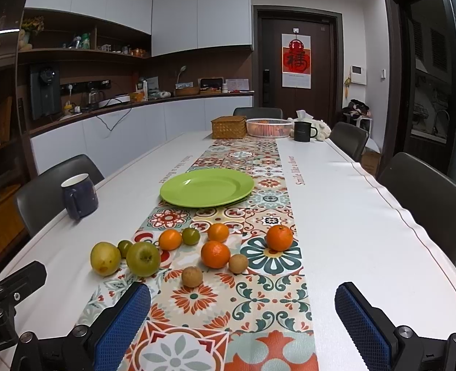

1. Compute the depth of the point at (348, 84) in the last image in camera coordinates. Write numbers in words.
seventy-nine inches
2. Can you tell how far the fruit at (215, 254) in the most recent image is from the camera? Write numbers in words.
eleven inches
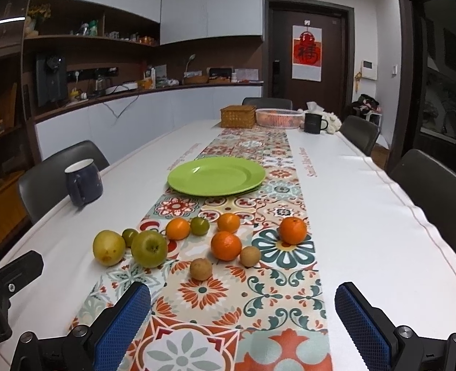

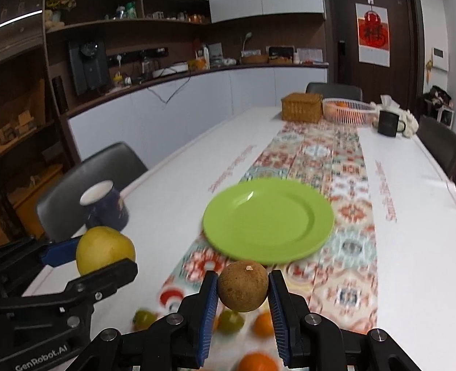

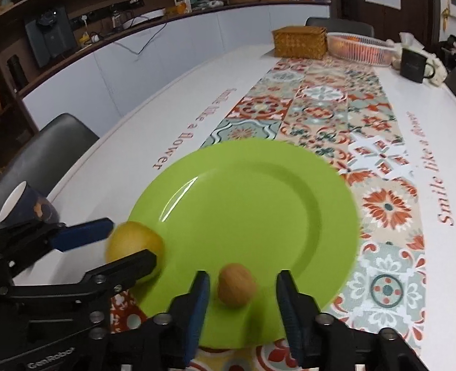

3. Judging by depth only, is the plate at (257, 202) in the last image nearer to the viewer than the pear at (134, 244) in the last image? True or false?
false
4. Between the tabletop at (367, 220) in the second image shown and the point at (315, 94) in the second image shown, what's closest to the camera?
the tabletop at (367, 220) in the second image shown
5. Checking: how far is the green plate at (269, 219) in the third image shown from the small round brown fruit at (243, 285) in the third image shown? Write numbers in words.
eleven inches
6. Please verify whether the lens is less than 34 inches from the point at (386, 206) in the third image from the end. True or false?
true
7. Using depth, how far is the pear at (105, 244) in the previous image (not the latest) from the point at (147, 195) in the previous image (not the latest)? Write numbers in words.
sixteen inches
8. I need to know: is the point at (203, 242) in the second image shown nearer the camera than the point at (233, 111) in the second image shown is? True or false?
true
